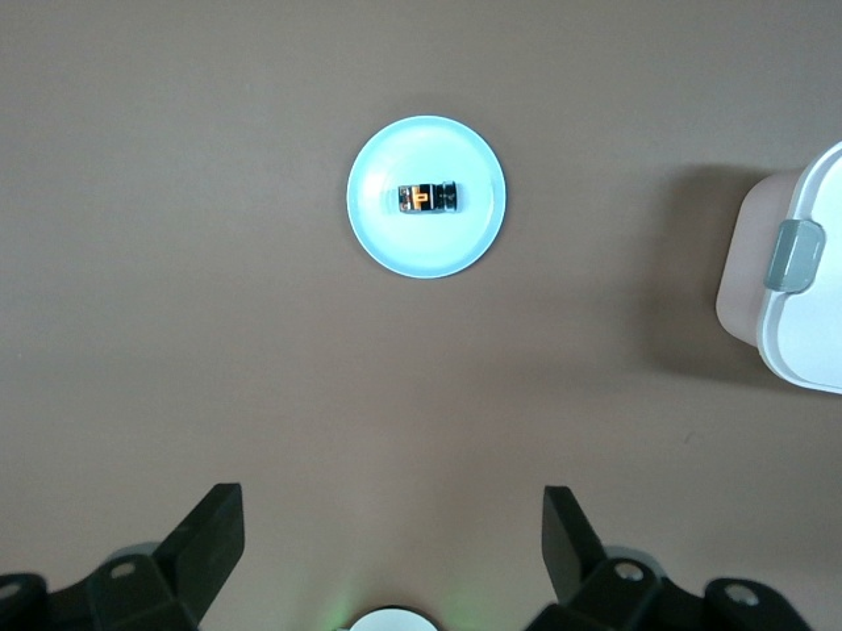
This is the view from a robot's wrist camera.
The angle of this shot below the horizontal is 80 deg.
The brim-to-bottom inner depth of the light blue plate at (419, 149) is 0.011 meters.
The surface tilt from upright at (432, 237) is 89 deg.
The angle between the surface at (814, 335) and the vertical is 88 deg.
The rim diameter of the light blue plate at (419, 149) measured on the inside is 0.170 meters.
